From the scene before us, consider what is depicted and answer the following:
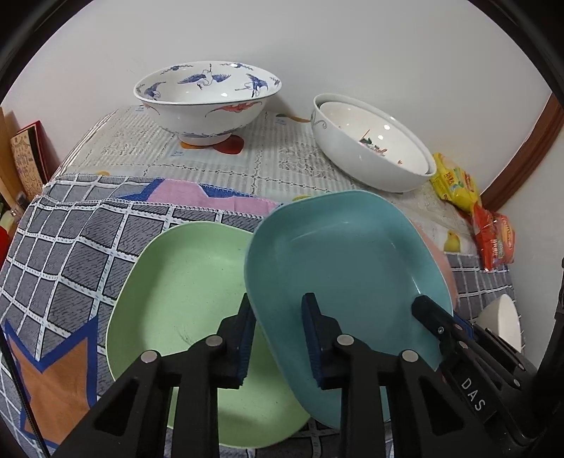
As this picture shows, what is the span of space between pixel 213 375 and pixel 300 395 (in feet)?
0.153

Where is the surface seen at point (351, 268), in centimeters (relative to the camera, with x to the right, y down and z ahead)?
(5.1, 1.6, 14.6)

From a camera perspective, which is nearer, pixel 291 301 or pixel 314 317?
pixel 314 317

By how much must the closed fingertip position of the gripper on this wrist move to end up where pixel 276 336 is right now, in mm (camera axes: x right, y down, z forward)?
(-1, 11, -27)

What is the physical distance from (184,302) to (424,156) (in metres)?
0.359

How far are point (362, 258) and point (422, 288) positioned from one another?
0.197 feet

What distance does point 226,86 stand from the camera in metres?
0.255

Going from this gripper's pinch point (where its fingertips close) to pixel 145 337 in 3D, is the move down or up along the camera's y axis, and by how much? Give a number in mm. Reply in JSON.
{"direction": "down", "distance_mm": 31}

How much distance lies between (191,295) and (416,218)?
282 millimetres

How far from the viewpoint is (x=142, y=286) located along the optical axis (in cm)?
12.9

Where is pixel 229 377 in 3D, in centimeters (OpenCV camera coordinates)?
(-1.7, 4.5, 6.3)

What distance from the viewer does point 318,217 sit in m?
0.148

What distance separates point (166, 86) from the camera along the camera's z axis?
0.210 metres

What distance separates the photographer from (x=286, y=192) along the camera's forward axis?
0.733 feet

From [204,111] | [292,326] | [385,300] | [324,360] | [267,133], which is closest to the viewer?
[324,360]

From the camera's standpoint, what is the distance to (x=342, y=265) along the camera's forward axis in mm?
145

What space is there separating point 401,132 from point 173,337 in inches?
16.12

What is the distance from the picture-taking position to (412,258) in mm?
151

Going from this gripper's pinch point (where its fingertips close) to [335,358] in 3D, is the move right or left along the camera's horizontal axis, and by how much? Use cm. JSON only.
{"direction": "right", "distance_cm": 2.1}

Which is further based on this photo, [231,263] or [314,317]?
[231,263]

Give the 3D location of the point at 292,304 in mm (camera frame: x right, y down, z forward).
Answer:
(8, 35, 125)

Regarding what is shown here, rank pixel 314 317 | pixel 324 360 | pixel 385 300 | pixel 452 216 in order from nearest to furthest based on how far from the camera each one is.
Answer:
1. pixel 324 360
2. pixel 314 317
3. pixel 385 300
4. pixel 452 216

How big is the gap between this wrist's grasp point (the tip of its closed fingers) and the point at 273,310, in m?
0.018

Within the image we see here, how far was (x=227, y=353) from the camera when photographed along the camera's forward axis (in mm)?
72

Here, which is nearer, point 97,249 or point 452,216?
point 97,249

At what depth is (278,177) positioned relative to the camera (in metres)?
0.233

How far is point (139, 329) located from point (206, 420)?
0.114 meters
